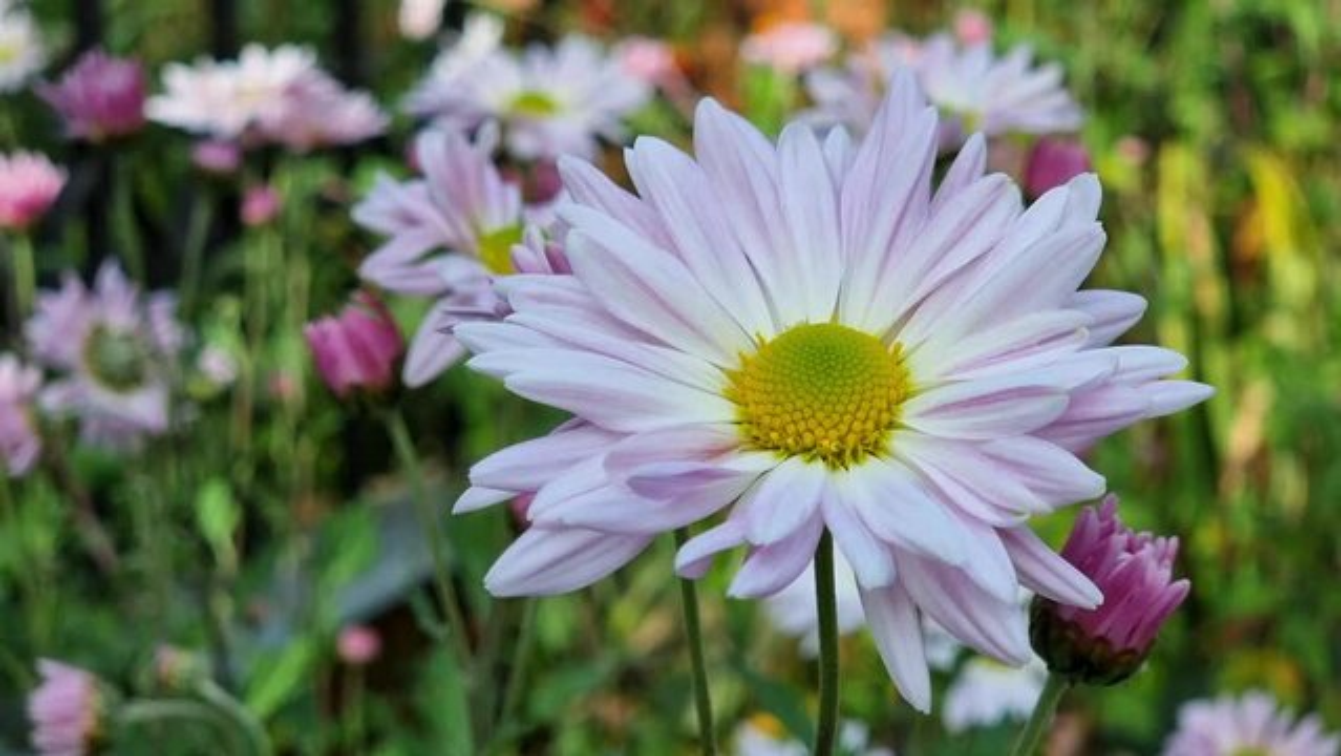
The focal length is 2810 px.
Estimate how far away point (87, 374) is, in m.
0.47
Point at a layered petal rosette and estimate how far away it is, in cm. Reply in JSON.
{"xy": [821, 376], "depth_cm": 25.6}
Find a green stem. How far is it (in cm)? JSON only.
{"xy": [429, 532], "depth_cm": 32.3}
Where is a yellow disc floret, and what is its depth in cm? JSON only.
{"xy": [819, 393], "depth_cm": 25.3}
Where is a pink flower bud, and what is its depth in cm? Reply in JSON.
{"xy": [1121, 605], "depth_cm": 25.7}
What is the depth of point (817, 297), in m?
0.26
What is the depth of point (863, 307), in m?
0.26
